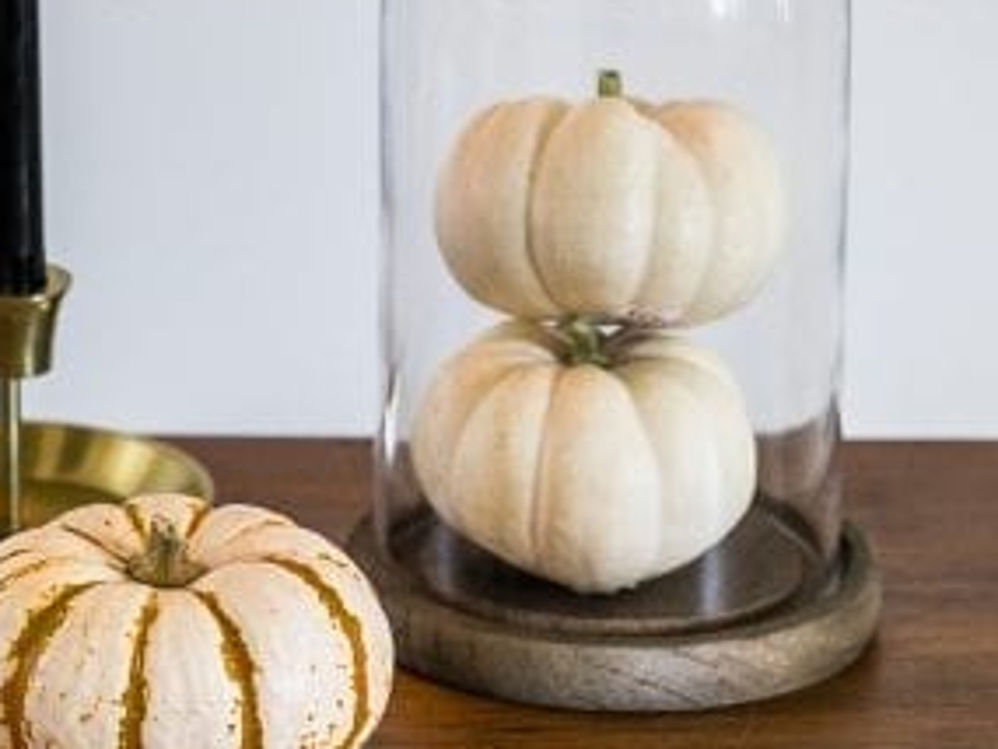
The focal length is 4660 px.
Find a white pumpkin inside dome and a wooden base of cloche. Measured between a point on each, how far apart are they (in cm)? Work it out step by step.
White pumpkin inside dome: pixel (611, 208), depth ≈ 114.7 cm
Wooden base of cloche: pixel (621, 631), depth ≈ 113.3 cm
Offset across the image ≈ 10.2 cm
Depth offset = 114.7 - 113.3 = 1.4 cm
Distance = sqrt(offset across the image^2 + depth offset^2) = sqrt(10.2^2 + 1.4^2) = 10.3 cm
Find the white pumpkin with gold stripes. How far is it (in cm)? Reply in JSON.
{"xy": [169, 656], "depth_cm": 105.8}
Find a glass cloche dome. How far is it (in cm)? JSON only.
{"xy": [618, 250], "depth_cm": 114.7}
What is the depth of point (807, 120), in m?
1.243
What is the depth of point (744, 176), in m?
1.166
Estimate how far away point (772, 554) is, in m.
1.189
